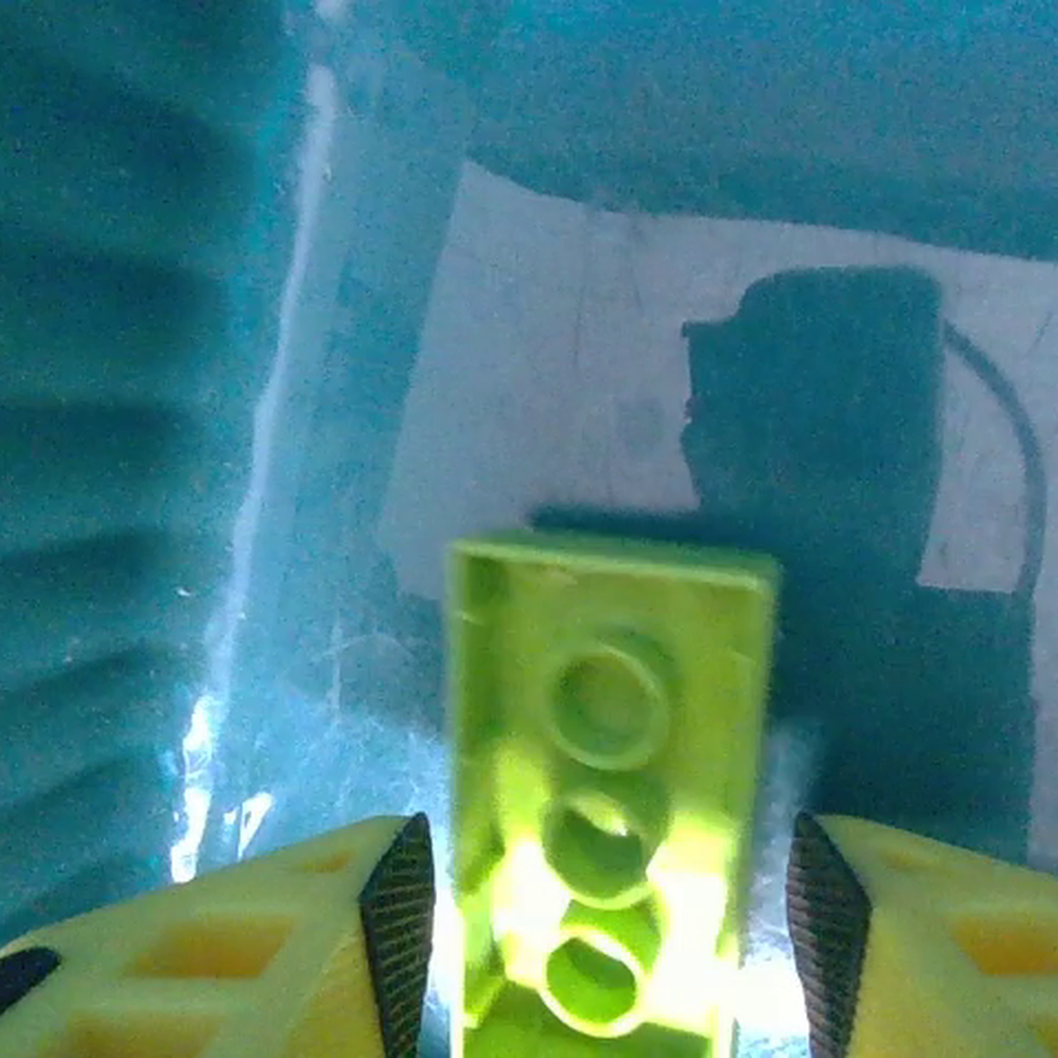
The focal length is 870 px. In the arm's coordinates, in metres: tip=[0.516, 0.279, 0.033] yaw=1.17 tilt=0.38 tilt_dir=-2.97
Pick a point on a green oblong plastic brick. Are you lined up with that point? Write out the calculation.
Green oblong plastic brick: at (611, 660)
Spot straight below the gripper: (611, 858)
Offset right in the image ≈ 0.001 m
Offset up in the image ≈ 0.023 m
Image right, in the arm's axes = (cos(yaw), sin(yaw)) = (cos(1.17), sin(1.17)) = (0.390, 0.921)
Image up, in the arm's axes = (-sin(yaw), cos(yaw)) = (-0.921, 0.390)
Move = offset right × image right + offset up × image up = 0.001 × (0.390, 0.921) + 0.023 × (-0.921, 0.390) = (-0.021, 0.010) m
New position = tip + move = (0.516, 0.279) + (-0.021, 0.010) = (0.495, 0.289) m
Distance to move = √((-0.021)² + 0.010²) = 0.023 m
Lined up (within 0.02 m)? 0.023 ≥ 0.02, so no
